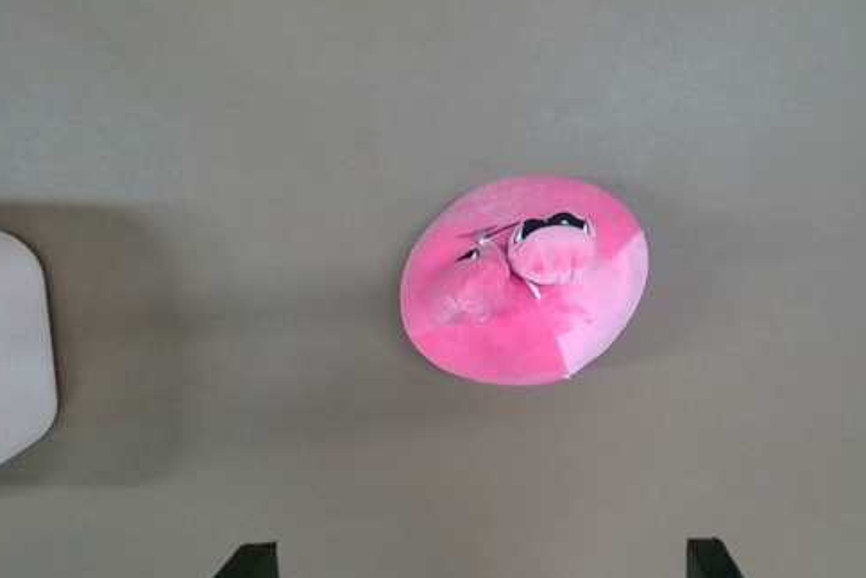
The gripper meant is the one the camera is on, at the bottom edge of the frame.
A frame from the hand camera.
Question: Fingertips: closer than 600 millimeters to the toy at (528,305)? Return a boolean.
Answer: True

